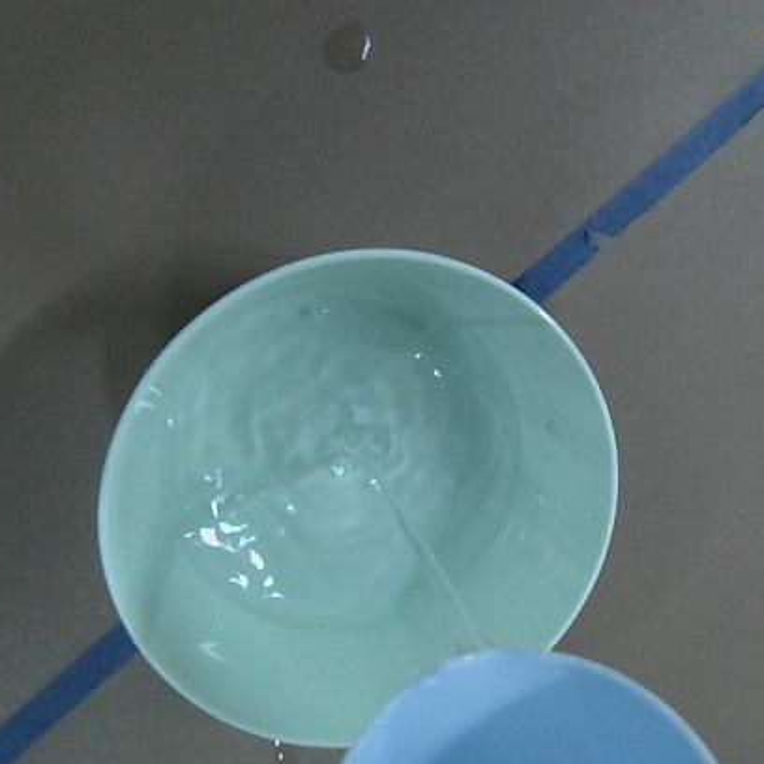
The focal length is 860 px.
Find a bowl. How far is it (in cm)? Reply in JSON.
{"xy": [360, 478], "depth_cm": 23.7}
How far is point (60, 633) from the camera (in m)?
0.23
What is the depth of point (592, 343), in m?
0.25
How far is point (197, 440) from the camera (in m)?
0.22
